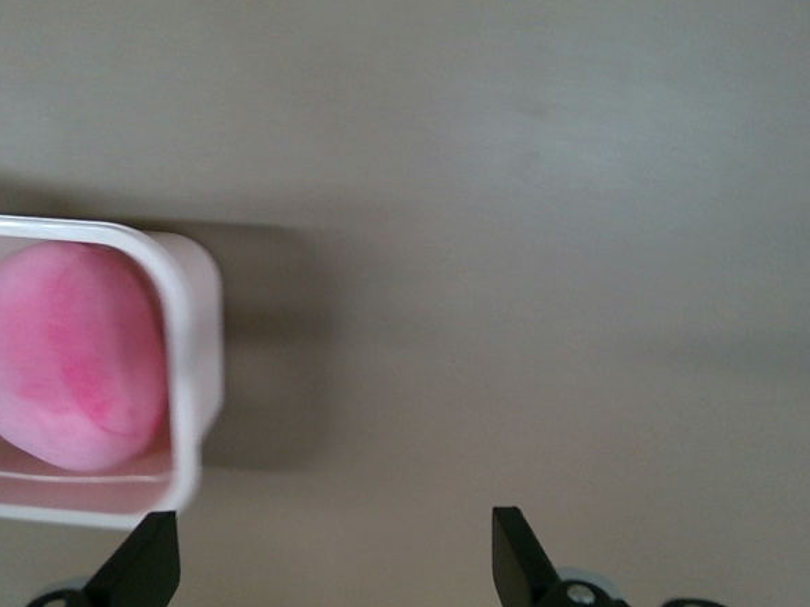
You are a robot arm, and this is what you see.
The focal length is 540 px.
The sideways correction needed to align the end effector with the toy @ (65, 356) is 212 mm left.
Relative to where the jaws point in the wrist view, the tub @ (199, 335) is 23 mm up.
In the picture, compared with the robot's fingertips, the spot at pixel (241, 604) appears lower.
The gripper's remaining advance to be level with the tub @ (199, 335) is 244 mm.
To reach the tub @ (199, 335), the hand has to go left.
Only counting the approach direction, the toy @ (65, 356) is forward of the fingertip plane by 230 mm.
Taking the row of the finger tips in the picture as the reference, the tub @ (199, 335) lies above it.
